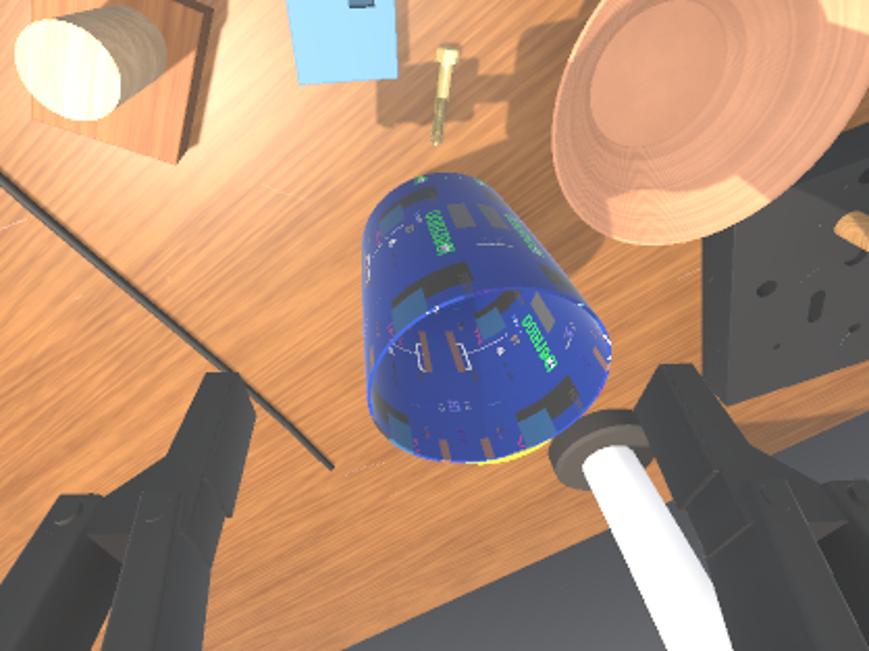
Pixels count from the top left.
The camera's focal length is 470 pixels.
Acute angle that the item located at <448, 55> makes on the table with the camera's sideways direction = 82°
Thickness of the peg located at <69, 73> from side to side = 29 millimetres
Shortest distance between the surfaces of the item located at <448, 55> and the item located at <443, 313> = 17 millimetres
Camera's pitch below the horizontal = 49°
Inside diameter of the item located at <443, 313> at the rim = 96 millimetres
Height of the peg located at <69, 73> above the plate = 52 millimetres
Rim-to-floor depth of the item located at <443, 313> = 110 millimetres
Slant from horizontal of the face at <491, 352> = 88°
